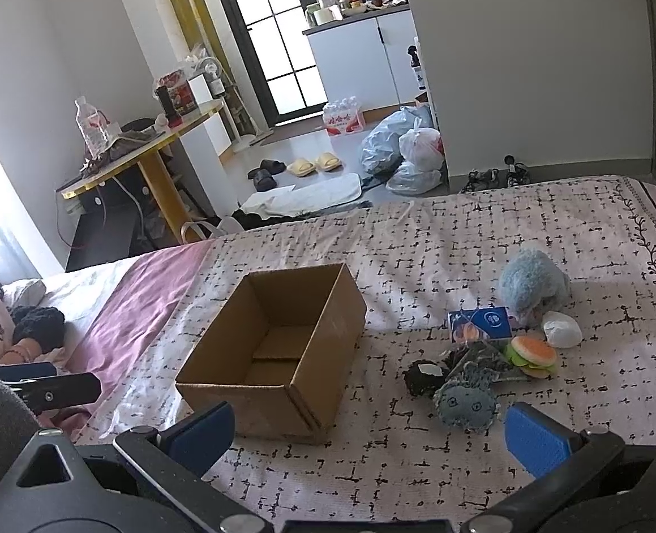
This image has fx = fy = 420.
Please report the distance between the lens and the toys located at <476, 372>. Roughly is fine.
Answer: about 16 inches
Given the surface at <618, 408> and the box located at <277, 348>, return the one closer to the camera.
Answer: the surface at <618, 408>
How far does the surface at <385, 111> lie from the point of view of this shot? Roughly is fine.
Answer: about 109 inches
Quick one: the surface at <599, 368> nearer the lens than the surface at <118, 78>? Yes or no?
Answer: yes
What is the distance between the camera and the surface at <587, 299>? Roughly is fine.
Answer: about 18 inches
